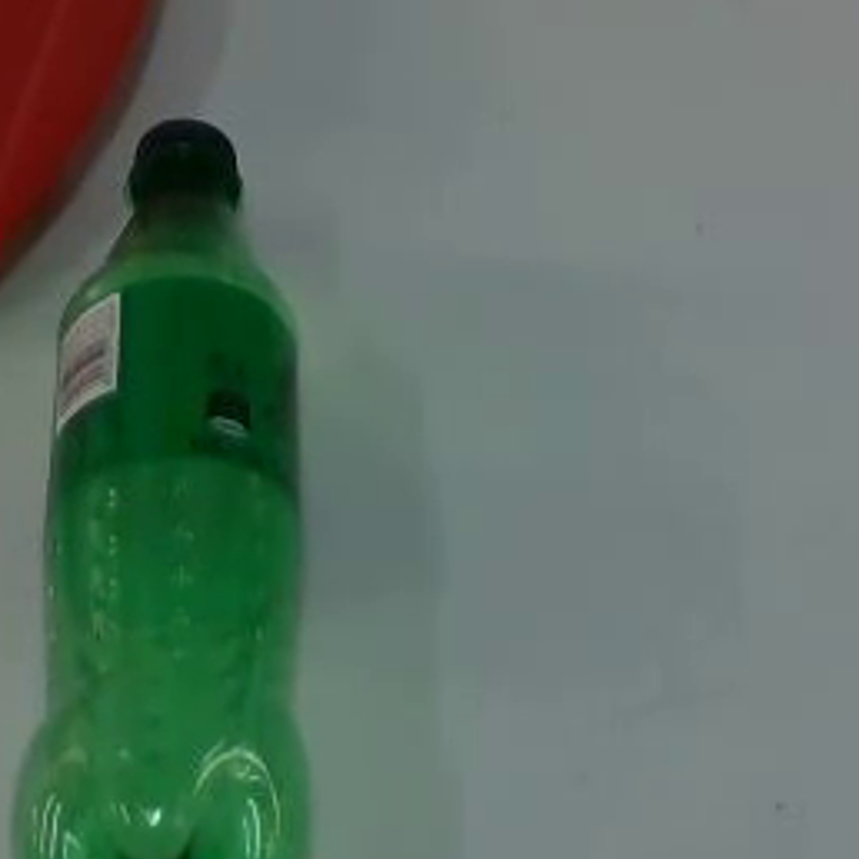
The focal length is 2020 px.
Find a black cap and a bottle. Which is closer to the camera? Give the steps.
Black cap: at (184, 158), depth ≈ 54.6 cm
Bottle: at (164, 780), depth ≈ 40.8 cm
Comparison: 40.8 < 54.6
Answer: bottle
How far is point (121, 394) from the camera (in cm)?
46.6
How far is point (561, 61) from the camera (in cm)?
64.1
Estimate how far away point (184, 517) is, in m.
0.44
